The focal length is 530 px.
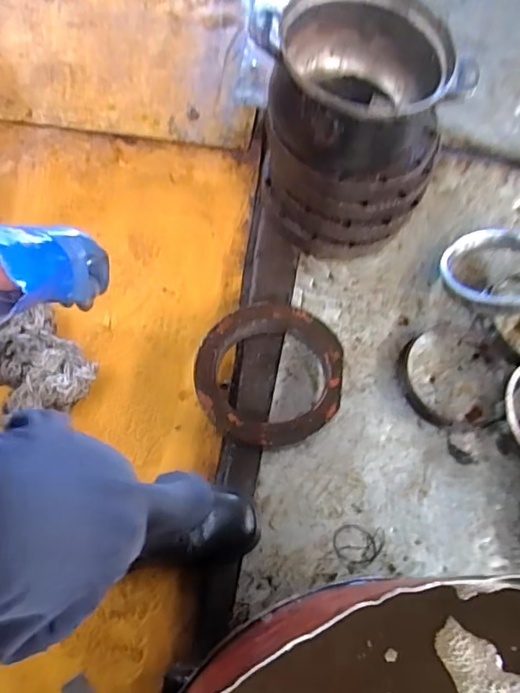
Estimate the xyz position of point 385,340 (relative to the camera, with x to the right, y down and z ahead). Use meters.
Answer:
(0.195, -0.006, 0.858)

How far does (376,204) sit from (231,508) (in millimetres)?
484

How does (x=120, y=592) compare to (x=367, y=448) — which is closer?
(x=120, y=592)

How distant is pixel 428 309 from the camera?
35.06 inches

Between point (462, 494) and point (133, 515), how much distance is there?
59.0 centimetres

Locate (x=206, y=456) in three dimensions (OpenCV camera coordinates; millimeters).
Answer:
(-80, 166, 776)

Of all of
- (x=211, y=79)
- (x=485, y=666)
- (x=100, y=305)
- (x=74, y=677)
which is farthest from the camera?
(x=211, y=79)

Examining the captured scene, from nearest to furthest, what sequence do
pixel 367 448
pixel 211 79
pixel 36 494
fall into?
pixel 36 494, pixel 367 448, pixel 211 79

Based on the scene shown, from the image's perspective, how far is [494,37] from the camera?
3.869ft

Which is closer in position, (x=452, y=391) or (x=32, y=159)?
(x=452, y=391)

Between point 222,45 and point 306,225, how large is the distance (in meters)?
0.49

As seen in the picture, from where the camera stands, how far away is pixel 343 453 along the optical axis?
76.6 centimetres

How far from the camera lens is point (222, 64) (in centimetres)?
110.8

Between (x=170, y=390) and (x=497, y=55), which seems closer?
(x=170, y=390)

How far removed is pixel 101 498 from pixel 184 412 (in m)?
0.52

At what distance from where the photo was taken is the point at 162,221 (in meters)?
0.96

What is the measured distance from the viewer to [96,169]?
1005mm

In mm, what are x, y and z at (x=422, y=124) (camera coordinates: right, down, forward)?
(227, -311, 812)

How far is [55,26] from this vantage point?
116.0 centimetres

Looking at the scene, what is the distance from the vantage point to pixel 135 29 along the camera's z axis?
45.03 inches

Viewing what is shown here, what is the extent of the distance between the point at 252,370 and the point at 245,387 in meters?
0.03

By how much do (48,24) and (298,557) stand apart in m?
1.17

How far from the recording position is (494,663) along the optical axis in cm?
37.6
